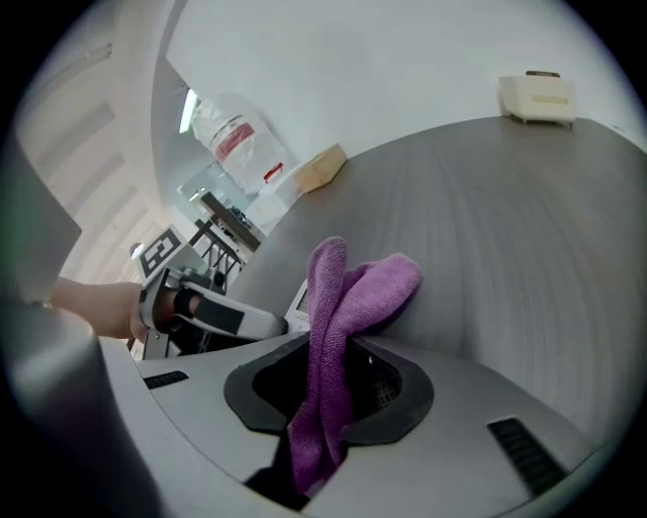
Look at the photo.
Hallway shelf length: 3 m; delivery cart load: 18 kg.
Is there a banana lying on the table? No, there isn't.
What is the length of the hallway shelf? The hallway shelf is 3 m long.
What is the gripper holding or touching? The gripper is holding a purple cloth.
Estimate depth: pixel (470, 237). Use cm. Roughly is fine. 11 cm
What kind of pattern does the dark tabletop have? A streaky wood-grain pattern.
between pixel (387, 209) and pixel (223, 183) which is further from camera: pixel (223, 183)
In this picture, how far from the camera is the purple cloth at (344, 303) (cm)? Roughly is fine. 10 cm
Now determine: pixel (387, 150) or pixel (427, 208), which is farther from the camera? pixel (387, 150)
